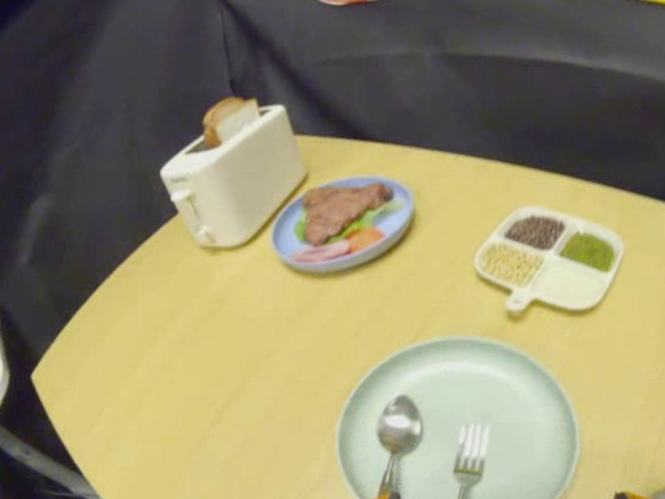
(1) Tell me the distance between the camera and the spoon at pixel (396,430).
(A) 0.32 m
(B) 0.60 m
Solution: A
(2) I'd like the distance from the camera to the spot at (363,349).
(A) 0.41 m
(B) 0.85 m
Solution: A
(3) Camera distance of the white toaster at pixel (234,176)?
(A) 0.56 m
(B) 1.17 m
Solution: A
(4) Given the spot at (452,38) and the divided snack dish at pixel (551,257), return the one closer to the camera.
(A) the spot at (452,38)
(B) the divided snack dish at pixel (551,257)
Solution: B
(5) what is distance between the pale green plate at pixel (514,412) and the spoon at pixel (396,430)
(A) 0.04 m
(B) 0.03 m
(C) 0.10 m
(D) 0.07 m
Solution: C
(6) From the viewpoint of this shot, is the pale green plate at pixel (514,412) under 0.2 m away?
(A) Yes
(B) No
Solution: B
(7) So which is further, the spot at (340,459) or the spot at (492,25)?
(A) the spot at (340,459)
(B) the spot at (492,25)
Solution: B
